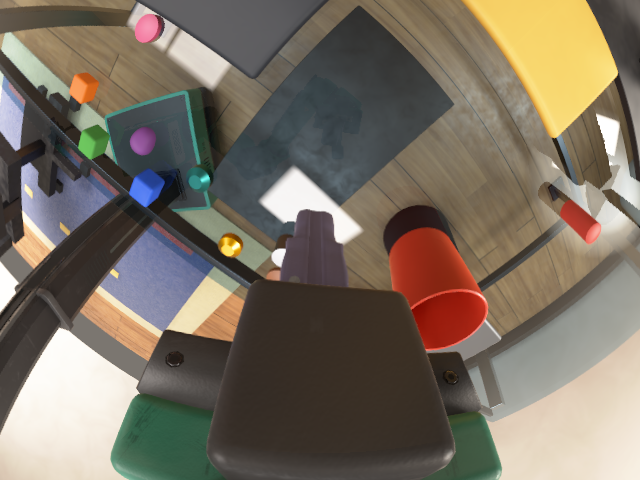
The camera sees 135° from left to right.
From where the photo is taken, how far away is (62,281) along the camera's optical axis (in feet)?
1.228

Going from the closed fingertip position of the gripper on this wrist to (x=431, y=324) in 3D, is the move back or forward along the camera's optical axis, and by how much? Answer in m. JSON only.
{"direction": "forward", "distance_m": 0.105}

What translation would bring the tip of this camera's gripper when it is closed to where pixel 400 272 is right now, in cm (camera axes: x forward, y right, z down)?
(9.1, 8.3, 4.3)

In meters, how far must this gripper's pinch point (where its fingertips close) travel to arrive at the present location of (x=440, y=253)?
0.143

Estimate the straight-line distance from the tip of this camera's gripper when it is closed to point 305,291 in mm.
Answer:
122

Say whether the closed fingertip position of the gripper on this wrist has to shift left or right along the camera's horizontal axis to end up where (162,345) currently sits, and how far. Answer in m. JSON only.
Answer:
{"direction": "left", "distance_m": 0.035}

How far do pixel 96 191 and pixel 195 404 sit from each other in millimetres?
1695

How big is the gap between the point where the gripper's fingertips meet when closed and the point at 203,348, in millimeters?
119

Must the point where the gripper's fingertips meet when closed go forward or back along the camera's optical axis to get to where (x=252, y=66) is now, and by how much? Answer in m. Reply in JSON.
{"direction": "forward", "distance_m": 0.024}

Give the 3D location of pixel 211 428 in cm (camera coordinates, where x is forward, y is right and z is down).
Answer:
(2.5, -1.3, 2.2)

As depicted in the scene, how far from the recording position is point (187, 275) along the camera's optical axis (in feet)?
4.728

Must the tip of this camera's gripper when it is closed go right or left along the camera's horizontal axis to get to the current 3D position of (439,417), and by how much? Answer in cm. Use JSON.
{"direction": "right", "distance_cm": 1.9}

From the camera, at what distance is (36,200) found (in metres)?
1.218

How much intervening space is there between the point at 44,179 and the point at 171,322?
53.34 inches

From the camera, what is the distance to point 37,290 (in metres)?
0.329

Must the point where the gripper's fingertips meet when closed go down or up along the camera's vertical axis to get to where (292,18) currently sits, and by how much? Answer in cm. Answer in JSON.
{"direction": "up", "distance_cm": 16.8}

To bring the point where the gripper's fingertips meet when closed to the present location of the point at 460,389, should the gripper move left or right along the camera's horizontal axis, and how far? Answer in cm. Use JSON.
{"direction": "right", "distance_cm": 3.8}

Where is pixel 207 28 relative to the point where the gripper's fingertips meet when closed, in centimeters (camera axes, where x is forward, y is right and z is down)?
(0.3, -9.4, -17.3)

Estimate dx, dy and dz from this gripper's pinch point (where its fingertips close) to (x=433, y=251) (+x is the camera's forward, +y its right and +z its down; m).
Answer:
(0.080, 0.114, 0.022)

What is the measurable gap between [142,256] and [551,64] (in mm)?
1811
